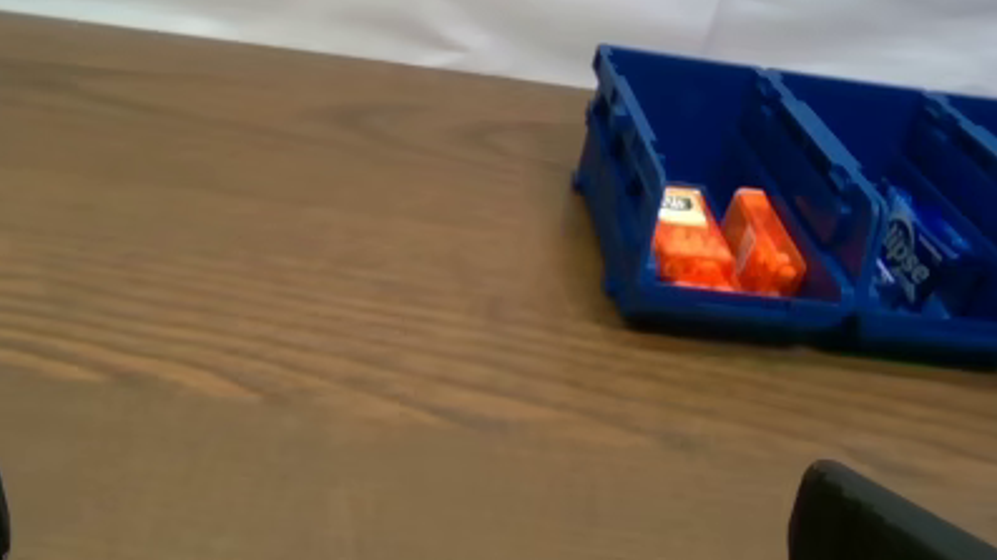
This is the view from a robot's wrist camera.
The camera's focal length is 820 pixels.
Along where the gripper points, the separation between its tips and the orange box at x=769, y=267 is 26 centimeters.
The blue pack at x=927, y=267 is positioned to the gripper's right.
The forward offset of the blue pack at x=927, y=267 from the gripper's fingertips along the gripper's axis is 30 centimeters.
The off-center distance of the orange box at x=769, y=267 from the gripper centerline is 16 centimeters to the right.
